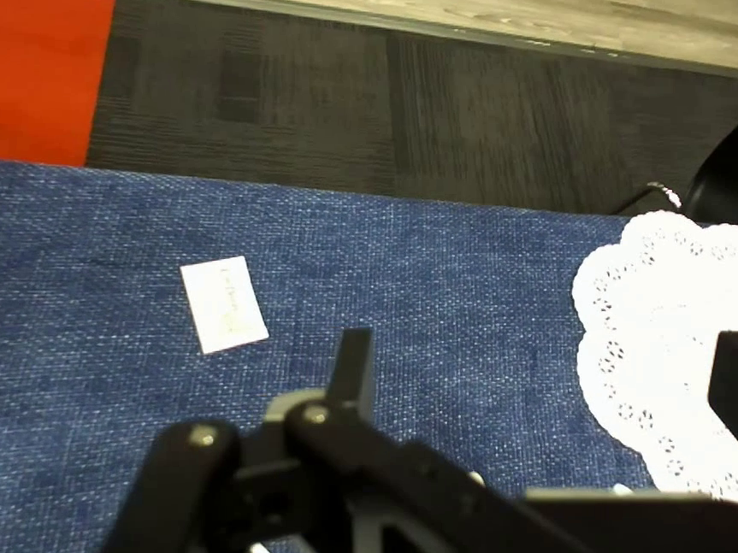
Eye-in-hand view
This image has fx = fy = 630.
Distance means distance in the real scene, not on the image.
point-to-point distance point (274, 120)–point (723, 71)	1543 mm.
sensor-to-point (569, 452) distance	404 mm.
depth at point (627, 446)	415 mm.
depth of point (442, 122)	1637 mm.
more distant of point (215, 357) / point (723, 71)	Point (723, 71).
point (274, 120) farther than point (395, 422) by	1123 mm.
